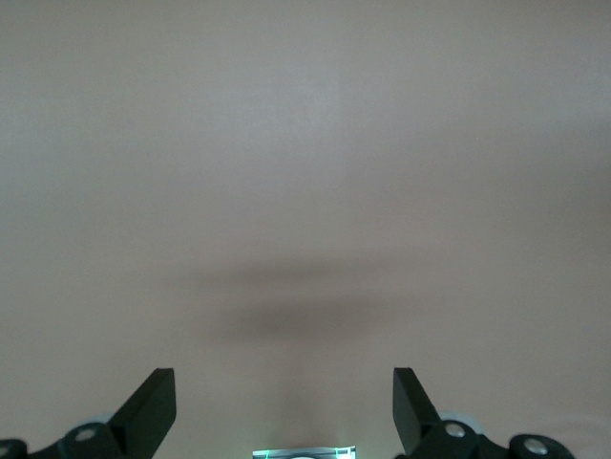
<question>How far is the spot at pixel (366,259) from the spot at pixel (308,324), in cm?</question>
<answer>15.2 centimetres</answer>
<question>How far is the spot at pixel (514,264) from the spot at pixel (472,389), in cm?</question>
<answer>24.4 centimetres</answer>
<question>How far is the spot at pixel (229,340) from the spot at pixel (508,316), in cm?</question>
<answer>49.9 centimetres</answer>
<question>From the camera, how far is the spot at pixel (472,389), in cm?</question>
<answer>67.9 centimetres</answer>
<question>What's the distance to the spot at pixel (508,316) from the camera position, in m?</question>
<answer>0.658 metres</answer>
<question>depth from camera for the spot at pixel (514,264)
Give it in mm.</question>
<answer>643 millimetres</answer>
